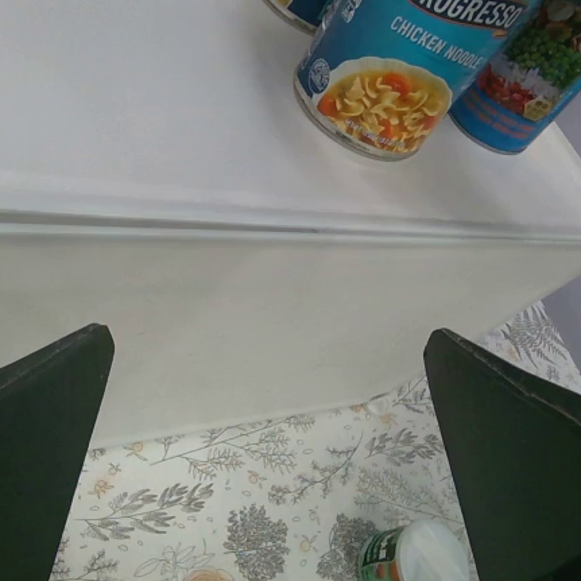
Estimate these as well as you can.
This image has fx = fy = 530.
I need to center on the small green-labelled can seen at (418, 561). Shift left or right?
right
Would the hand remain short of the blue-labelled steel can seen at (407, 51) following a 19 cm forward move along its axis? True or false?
False
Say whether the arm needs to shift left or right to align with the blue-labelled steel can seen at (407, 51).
right
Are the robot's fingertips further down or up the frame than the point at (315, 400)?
Up
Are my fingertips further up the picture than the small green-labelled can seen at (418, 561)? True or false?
True
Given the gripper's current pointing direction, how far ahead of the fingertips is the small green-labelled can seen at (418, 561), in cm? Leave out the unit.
0.9
